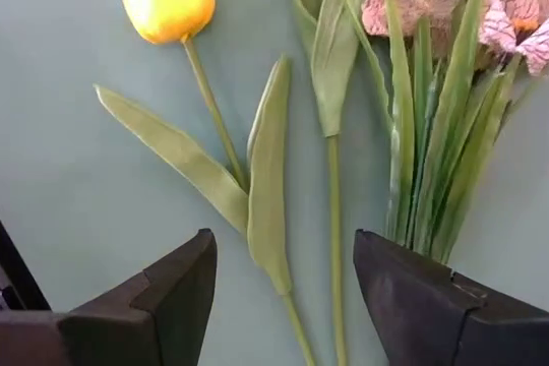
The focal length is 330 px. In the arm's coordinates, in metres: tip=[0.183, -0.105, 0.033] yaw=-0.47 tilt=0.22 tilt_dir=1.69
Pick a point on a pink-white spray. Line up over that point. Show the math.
Pink-white spray: at (529, 31)
Going straight down, the gripper lands at: (290, 215)
Error right in the image ≈ 0.085 m
Error up in the image ≈ 0.071 m
Image right, in the arm's axes = (cos(yaw), sin(yaw)) = (cos(-0.47), sin(-0.47)) = (0.892, -0.453)
Image up, in the arm's axes = (-sin(yaw), cos(yaw)) = (0.453, 0.892)
Move = error right × image right + error up × image up = 0.085 × (0.892, -0.453) + 0.071 × (0.453, 0.892) = (0.108, 0.025) m
Goal = tip + move = (0.183, -0.105) + (0.108, 0.025) = (0.291, -0.080) m
Distance to move = √(0.108² + 0.025²) = 0.111 m
Already lined up (within 0.02 m)? 0.111 ≥ 0.02, so no
